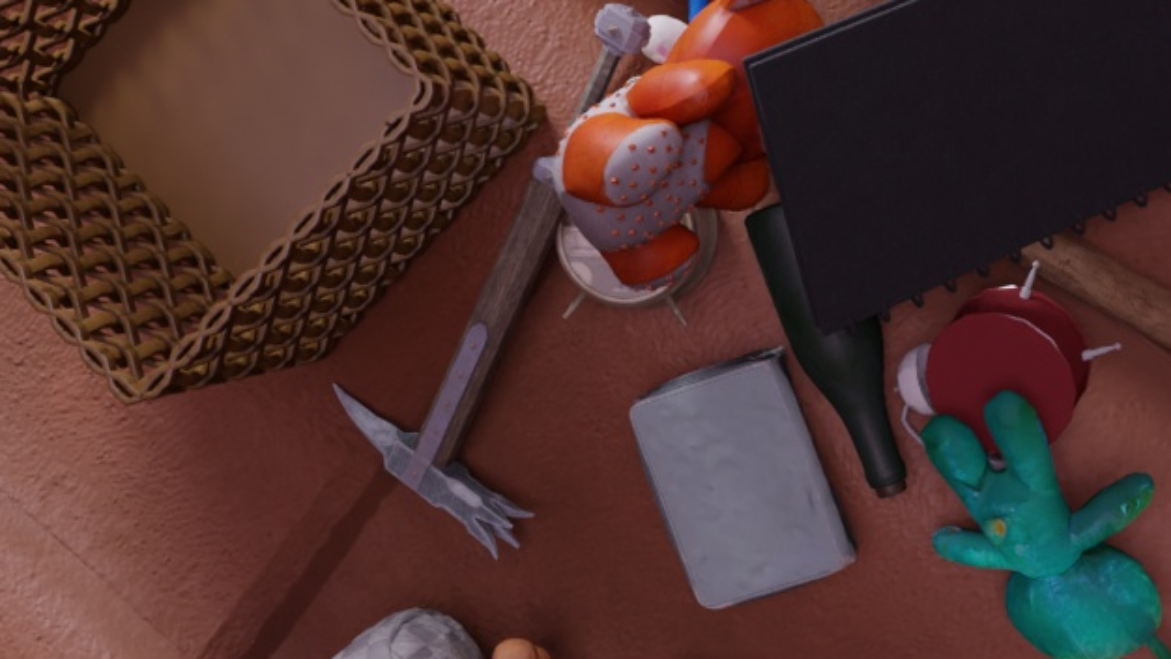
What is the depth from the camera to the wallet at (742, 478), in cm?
96.8
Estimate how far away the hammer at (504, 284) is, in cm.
96.8
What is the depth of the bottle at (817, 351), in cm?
96.3
